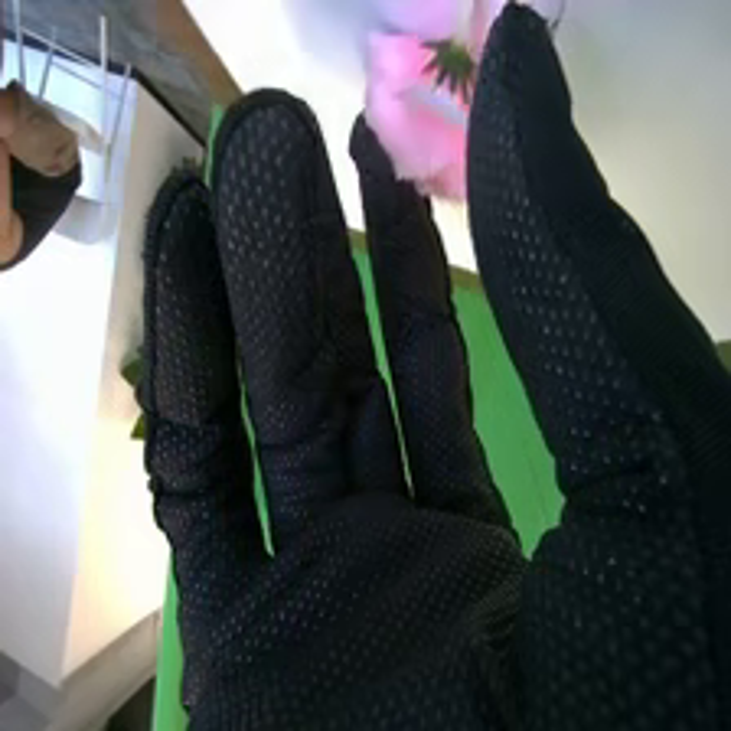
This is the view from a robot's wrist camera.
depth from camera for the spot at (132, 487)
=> Around 2.49 meters.
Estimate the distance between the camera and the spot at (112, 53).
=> About 2.01 meters.
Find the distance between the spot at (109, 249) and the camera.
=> That's 2.14 meters.
